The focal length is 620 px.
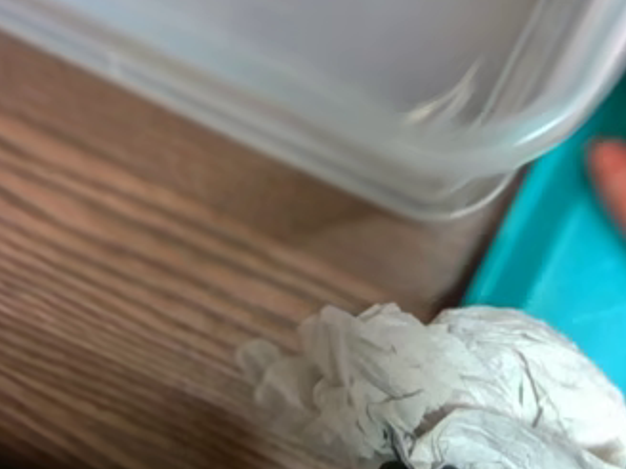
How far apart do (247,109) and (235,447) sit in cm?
9.5

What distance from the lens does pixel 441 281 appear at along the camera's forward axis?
173mm

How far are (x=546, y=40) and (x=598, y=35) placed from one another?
0.048ft

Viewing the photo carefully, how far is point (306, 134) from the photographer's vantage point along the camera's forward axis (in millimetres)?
177

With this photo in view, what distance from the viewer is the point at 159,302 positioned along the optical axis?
0.615ft

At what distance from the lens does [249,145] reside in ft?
0.615

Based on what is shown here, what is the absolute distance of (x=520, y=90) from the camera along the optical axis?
0.169 metres

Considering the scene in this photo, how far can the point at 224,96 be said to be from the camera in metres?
0.182

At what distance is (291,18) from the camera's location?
0.188 meters

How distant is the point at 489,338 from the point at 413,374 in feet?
0.071

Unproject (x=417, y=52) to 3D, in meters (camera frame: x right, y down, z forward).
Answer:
(0.030, -0.052, 0.179)

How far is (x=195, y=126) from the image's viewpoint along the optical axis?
191 millimetres

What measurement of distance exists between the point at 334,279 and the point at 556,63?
8.6 cm

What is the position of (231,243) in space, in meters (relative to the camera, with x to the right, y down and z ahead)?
(-0.022, 0.003, 0.186)

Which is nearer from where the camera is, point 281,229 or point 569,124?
point 569,124

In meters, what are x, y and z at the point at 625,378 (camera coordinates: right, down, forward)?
(0.086, 0.040, 0.158)

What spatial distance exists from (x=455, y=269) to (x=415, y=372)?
65mm

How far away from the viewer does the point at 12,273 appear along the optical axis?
196mm

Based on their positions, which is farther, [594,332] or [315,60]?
[315,60]

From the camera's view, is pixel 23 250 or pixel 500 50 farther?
pixel 23 250

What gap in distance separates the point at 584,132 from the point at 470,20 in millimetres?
47
